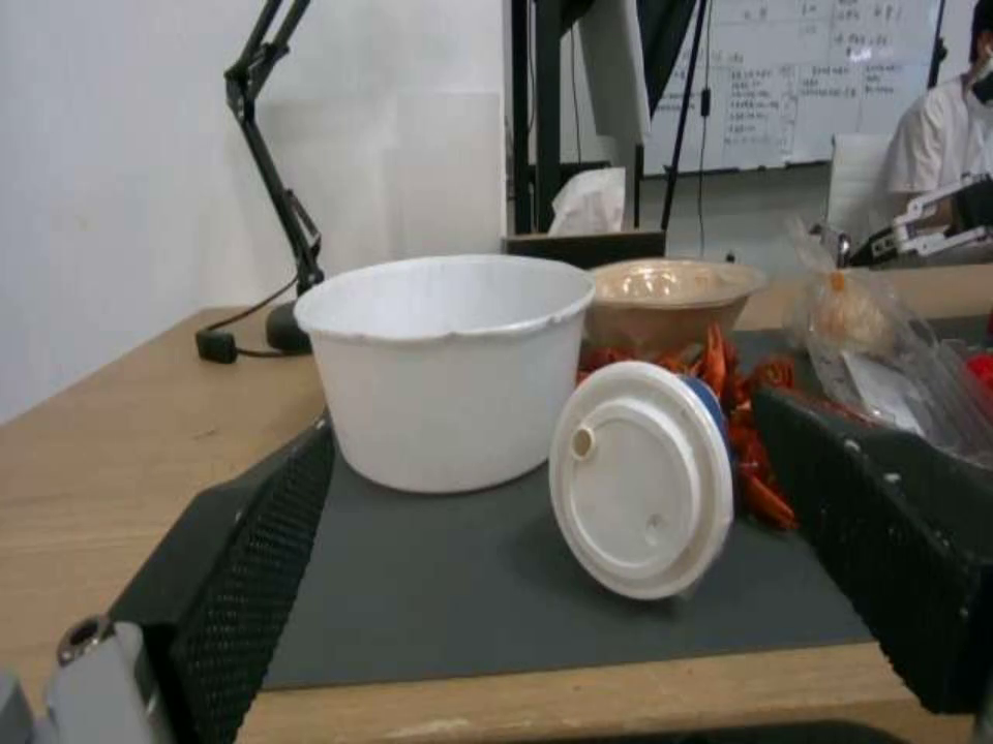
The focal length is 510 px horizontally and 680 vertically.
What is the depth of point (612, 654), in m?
0.22
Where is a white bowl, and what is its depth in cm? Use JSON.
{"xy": [446, 354], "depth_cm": 29.2}
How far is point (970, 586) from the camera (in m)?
0.07
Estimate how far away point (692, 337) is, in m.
0.46
